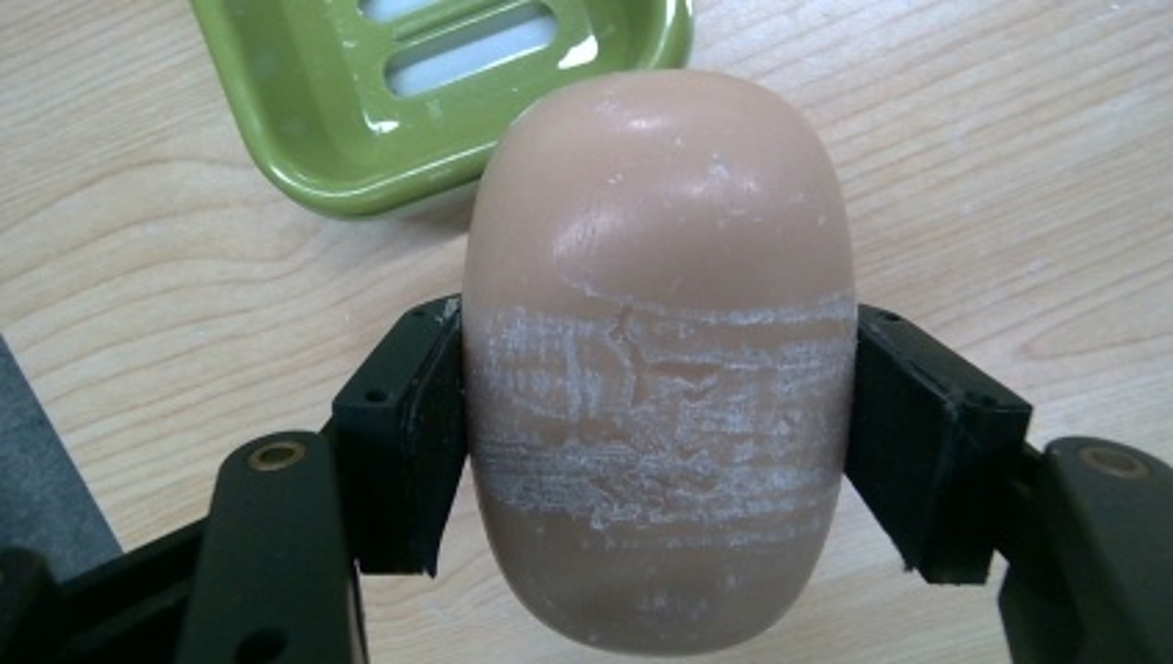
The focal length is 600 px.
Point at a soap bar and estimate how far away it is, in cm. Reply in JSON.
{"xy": [662, 286], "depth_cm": 7.6}
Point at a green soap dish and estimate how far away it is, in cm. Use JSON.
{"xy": [380, 89], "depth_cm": 14.0}
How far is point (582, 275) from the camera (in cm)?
7.6
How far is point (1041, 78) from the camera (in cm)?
14.3
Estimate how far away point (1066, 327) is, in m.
0.153
